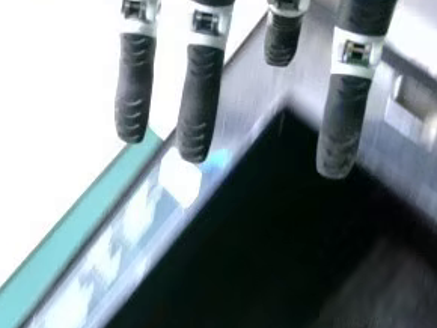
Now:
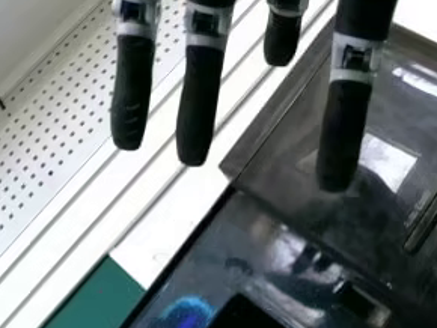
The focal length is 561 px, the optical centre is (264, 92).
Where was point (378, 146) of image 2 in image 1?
out of view
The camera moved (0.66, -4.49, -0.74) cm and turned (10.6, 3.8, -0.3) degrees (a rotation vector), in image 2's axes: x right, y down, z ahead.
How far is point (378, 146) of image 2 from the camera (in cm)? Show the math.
Same point in image 1: out of view, so can't triangulate
Depth by eye ~ 24.0 cm
